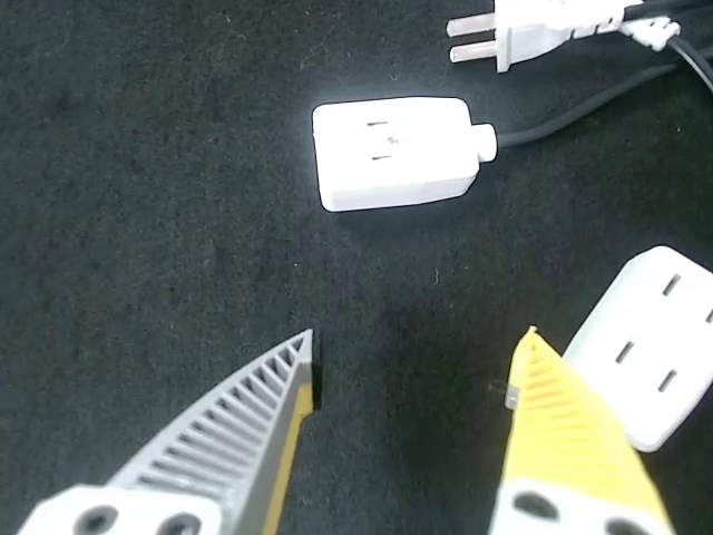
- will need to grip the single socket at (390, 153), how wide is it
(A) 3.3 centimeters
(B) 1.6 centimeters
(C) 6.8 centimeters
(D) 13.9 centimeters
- (A) 3.3 centimeters
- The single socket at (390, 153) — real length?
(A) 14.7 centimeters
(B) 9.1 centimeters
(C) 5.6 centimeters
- (C) 5.6 centimeters
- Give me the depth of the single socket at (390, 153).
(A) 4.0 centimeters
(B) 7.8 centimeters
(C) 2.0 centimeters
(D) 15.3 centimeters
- (D) 15.3 centimeters
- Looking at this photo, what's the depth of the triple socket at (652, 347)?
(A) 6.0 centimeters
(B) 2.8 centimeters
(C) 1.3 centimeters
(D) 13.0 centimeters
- (D) 13.0 centimeters
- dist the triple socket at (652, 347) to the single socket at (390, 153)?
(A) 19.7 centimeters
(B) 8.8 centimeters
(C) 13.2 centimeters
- (B) 8.8 centimeters
